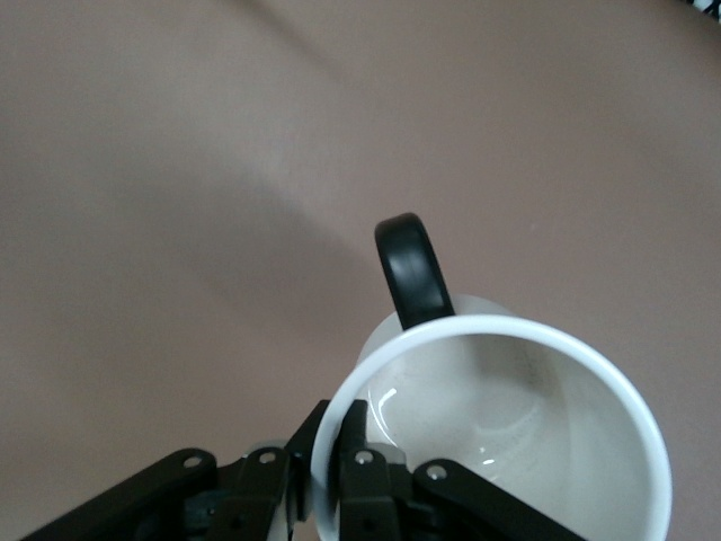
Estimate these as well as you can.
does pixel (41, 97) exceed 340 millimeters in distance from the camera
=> Yes
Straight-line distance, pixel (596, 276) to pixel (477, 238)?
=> Roughly 109 millimeters.
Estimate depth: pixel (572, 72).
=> Estimated at 396 millimeters.
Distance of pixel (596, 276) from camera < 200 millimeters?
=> No
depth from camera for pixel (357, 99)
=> About 409 millimeters from the camera.
